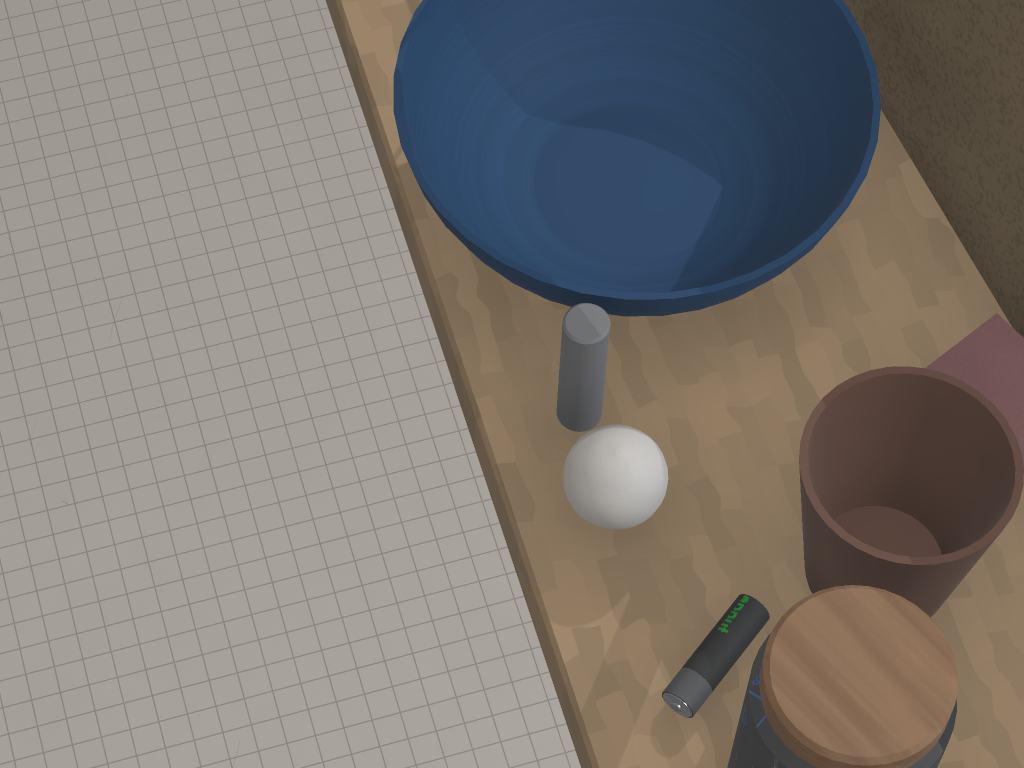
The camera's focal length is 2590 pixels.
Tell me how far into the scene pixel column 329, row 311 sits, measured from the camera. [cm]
185.8
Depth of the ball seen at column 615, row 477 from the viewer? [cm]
95.7
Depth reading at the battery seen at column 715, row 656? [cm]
94.8
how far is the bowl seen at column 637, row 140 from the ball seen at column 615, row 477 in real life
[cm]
17.9
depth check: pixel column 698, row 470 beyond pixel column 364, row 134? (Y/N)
N
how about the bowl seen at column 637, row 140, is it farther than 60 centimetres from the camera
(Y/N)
Y
